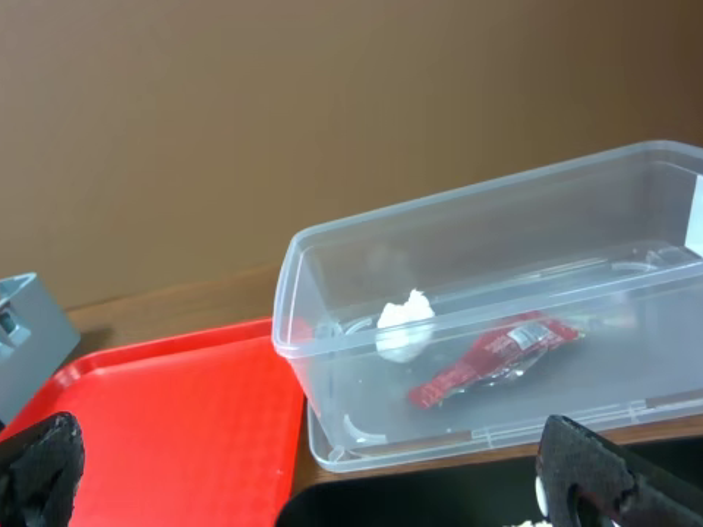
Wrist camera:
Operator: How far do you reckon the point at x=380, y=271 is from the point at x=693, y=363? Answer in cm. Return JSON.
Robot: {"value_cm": 23.2}
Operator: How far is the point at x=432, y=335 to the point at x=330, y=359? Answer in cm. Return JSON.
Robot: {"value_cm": 5.9}
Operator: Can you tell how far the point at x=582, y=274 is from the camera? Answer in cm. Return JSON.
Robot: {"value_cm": 43.3}
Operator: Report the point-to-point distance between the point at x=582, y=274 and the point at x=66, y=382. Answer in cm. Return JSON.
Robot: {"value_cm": 52.5}
